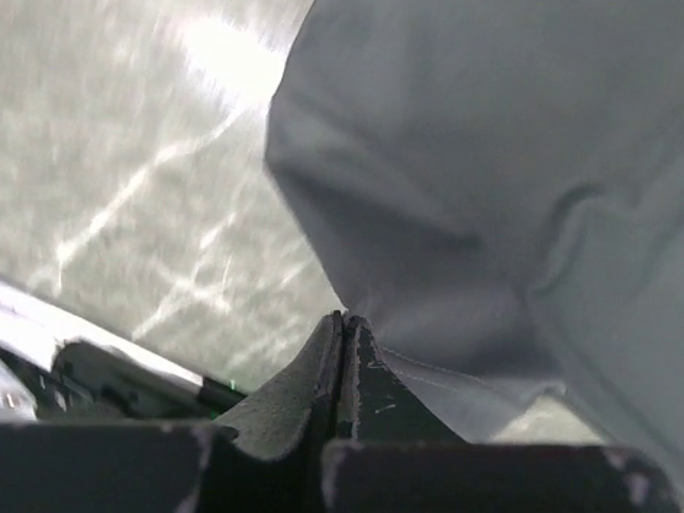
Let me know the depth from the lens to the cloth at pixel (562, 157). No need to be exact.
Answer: Estimated at 256 millimetres.
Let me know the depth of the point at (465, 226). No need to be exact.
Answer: Estimated at 278 millimetres.
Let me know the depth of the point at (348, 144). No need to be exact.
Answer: Estimated at 266 millimetres.
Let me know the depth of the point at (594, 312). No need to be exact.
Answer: Estimated at 288 millimetres.
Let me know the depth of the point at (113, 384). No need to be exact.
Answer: Estimated at 339 millimetres.
